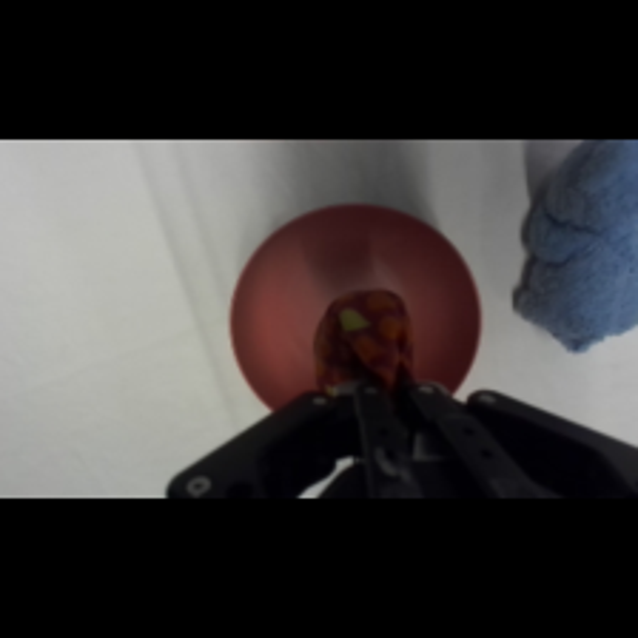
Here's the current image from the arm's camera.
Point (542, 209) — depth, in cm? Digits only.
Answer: 24.5
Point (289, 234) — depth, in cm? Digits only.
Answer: 23.3
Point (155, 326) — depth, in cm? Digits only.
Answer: 30.9
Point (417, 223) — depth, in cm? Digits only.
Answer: 21.5
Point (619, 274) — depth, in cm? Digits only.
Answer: 22.3
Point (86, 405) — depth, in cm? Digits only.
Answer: 33.9
